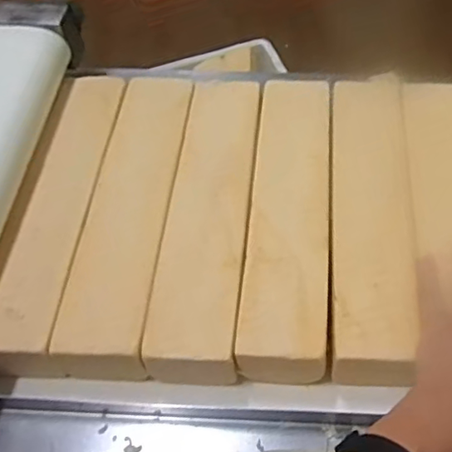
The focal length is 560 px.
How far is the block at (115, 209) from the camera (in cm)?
57.4
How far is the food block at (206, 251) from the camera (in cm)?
57.2
